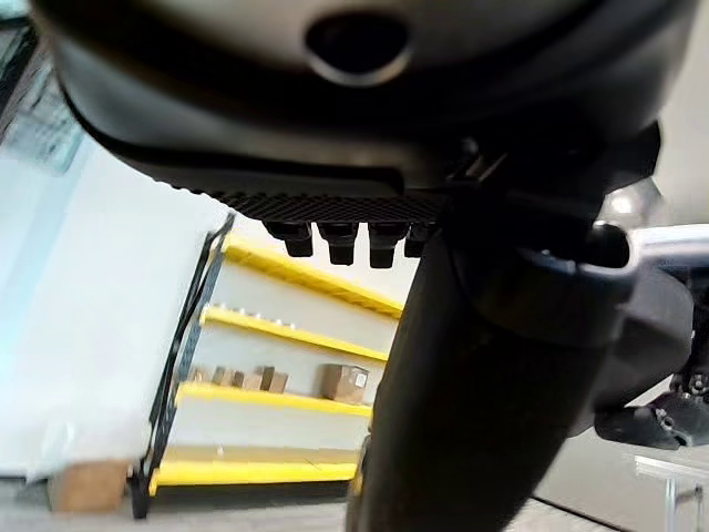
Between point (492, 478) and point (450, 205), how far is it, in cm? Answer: 6cm
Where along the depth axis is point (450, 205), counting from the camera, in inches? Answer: 3in
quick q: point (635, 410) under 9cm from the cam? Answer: no
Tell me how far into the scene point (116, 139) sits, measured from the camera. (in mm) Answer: 61mm
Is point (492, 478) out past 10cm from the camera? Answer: no
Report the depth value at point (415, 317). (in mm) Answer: 80mm
